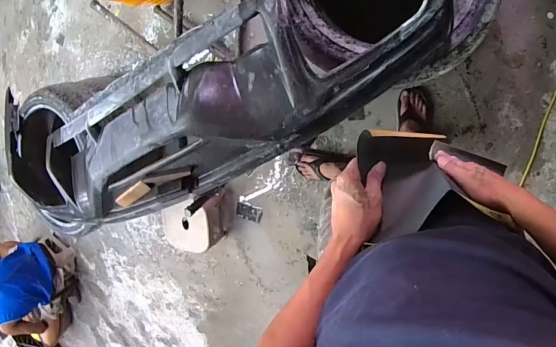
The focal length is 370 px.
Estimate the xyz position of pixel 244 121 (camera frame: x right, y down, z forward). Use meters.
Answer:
(-0.073, -0.107, 0.769)

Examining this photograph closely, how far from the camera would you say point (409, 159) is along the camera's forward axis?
526mm

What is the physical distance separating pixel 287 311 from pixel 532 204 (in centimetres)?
32.9

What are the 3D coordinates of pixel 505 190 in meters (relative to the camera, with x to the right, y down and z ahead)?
(0.288, 0.026, 0.406)

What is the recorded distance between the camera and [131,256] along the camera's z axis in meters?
1.98

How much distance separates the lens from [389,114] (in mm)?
1268

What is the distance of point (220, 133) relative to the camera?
0.79 meters

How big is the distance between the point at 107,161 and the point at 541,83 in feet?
4.78

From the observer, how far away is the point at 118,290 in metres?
2.16

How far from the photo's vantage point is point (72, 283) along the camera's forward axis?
2282mm

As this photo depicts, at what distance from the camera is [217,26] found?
728 millimetres

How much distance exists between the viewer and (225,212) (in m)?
1.68

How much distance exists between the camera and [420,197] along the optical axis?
50.1cm

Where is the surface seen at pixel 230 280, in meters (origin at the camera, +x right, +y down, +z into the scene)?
(-0.259, 0.530, 1.789)
